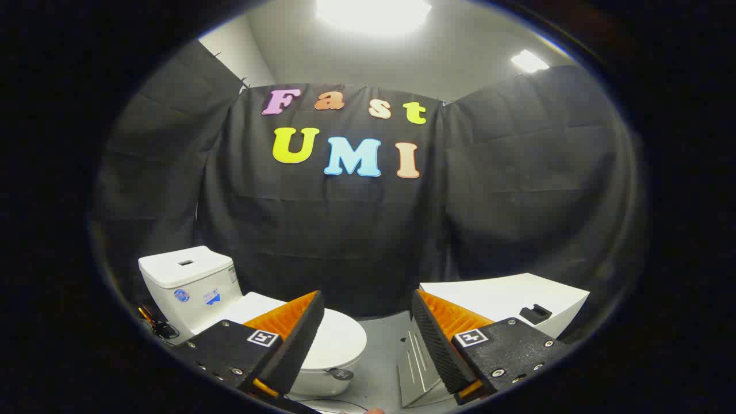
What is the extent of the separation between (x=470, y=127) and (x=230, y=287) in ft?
5.525

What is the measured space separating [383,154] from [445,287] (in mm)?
1056

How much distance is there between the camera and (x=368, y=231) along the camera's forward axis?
1.180 metres

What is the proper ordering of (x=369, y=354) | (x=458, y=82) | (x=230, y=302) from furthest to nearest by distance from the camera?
(x=458, y=82)
(x=369, y=354)
(x=230, y=302)

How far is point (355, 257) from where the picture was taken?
3.771ft

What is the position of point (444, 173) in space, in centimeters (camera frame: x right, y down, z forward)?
(50.2, -33.6, 124.7)

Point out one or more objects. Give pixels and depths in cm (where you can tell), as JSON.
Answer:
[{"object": "white cabinet", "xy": [506, 299]}, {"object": "grey floor", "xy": [382, 351], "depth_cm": 77.2}, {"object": "toilet", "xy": [241, 311], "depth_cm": 40.9}, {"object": "tank", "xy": [186, 281]}]

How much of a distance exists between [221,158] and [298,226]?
81.3cm

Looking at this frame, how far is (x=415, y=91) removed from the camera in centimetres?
154.8

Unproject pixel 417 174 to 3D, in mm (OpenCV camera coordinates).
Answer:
(301, -321, 1269)

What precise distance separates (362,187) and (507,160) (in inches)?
35.91

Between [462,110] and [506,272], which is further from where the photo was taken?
[462,110]

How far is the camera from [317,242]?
1.101 meters

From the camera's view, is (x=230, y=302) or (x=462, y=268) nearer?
(x=230, y=302)

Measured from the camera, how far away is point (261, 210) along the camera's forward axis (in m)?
1.036

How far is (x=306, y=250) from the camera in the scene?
1083mm

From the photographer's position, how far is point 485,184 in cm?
93.8

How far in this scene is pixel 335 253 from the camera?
1121 mm
